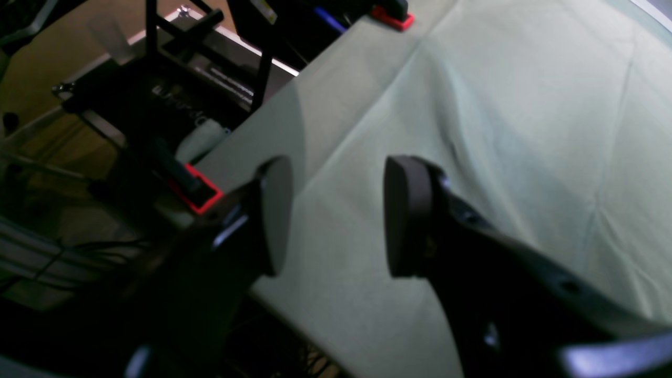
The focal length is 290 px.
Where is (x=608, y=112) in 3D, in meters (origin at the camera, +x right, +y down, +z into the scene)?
(0.318, -0.090, 0.323)

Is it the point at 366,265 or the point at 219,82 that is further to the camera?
the point at 219,82

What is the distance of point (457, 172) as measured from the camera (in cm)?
28.6

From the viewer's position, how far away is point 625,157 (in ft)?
0.96

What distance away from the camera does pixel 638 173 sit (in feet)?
0.93

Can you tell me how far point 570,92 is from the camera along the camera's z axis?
339 millimetres

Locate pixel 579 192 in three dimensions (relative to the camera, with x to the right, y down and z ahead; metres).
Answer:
(0.240, 0.003, 0.274)

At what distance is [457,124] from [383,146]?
89 mm

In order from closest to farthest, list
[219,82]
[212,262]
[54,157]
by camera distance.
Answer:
[212,262] < [219,82] < [54,157]

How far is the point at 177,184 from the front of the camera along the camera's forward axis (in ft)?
0.85

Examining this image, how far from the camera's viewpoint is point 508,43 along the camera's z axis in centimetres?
38.0

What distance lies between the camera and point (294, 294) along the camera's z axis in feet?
0.76

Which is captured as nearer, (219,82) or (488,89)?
(488,89)

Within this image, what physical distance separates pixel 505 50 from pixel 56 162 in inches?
68.93

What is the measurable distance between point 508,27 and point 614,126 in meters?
0.19

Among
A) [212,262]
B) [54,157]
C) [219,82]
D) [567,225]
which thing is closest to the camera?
[212,262]

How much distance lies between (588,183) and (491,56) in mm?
196

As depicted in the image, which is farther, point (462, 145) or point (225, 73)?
point (225, 73)

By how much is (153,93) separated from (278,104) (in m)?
0.83

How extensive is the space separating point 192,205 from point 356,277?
16.1cm

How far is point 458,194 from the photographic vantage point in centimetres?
27.4

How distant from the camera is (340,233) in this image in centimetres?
25.6

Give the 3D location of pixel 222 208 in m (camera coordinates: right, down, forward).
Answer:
(-0.033, 0.006, 0.085)
